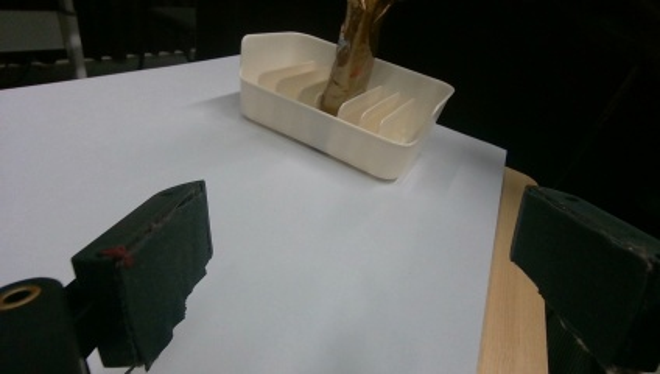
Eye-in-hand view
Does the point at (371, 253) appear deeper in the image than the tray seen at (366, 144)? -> no
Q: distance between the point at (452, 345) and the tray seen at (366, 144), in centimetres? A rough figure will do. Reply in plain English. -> The segment joining the point at (452, 345) and the tray seen at (366, 144) has a length of 20cm.
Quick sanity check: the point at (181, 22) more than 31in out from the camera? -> yes
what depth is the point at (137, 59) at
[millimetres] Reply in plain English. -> Seen from the camera, the point at (137, 59) lies at a depth of 2122mm.
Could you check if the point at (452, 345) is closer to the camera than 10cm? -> no
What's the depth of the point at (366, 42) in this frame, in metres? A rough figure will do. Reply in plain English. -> The range from the camera to the point at (366, 42) is 0.35m.
